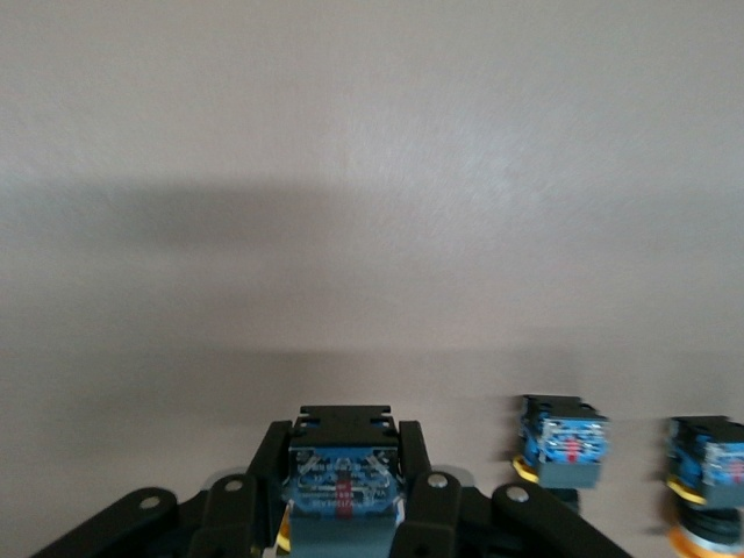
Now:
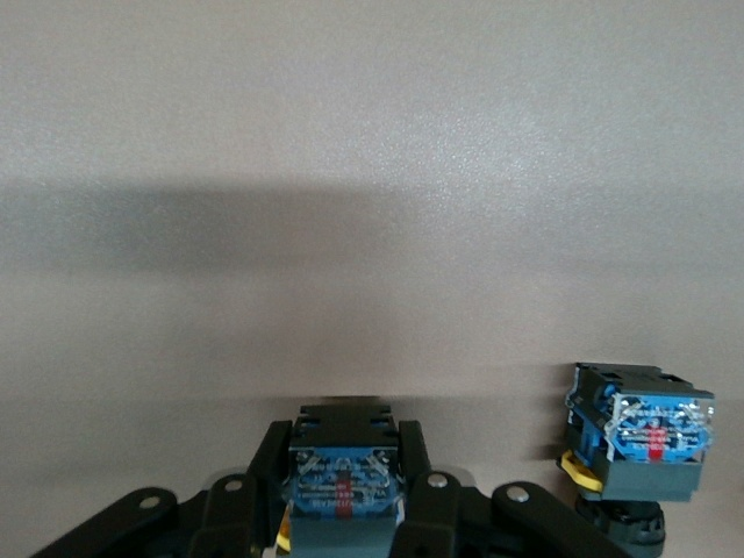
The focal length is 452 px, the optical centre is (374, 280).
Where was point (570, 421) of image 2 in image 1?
[520, 434]
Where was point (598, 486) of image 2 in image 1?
[535, 479]
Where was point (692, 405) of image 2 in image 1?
[596, 425]
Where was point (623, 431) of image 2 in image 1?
[551, 443]
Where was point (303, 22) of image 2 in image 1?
[343, 173]
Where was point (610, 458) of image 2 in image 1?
[543, 461]
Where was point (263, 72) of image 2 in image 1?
[315, 204]
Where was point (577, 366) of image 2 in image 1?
[525, 397]
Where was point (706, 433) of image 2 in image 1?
[605, 443]
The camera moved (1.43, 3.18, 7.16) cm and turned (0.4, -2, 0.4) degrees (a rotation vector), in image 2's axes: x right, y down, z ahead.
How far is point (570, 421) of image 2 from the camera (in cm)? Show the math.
Match in image 1: (520, 434)
Lens distortion: small
Without the rotation = (520, 434) rotated by (-0.4, 2, -0.4) degrees = (539, 438)
Shift in x = 539 − 570 = -31 px
Pixels from centre = 539 − 374 = 165 px
Depth = (focal length × move right − pixels from centre × move ahead) ÷ shift = (452 × 1.43 − 165 × 7.16) ÷ (-31) = (646.36 − 1181.4) ÷ (-31) = -535.04 ÷ (-31) = 17.3 cm
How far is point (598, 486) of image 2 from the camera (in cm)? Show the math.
Match in image 1: (535, 479)
Lens distortion: small
Without the rotation = (535, 479) rotated by (-0.4, 2, -0.4) degrees = (555, 484)
Shift in x = 555 − 598 = -43 px
Pixels from centre = 555 − 374 = 181 px
Depth = (focal length × move right − pixels from centre × move ahead) ÷ shift = (452 × 1.43 − 181 × 7.16) ÷ (-43) = (646.36 − 1295.96) ÷ (-43) = -649.6 ÷ (-43) = 15.1 cm
